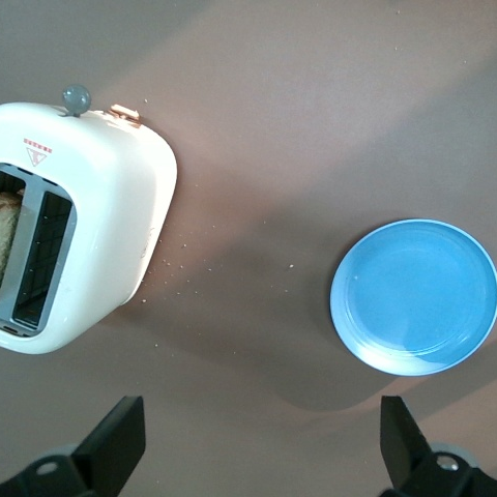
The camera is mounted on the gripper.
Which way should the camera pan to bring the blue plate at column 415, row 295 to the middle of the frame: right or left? right
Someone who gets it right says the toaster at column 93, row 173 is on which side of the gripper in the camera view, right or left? left
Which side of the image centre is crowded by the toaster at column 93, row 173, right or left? left
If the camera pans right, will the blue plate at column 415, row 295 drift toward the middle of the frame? yes
